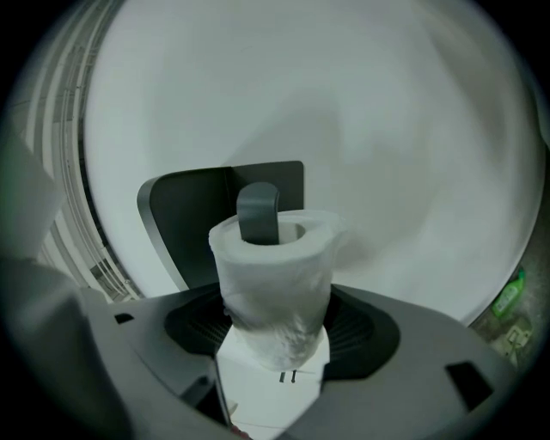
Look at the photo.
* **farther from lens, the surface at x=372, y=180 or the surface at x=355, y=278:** the surface at x=355, y=278
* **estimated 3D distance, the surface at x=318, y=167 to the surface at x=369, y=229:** 91 mm
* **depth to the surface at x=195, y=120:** 123 mm
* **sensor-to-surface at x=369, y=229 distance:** 131 mm
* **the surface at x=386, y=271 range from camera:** 140 mm
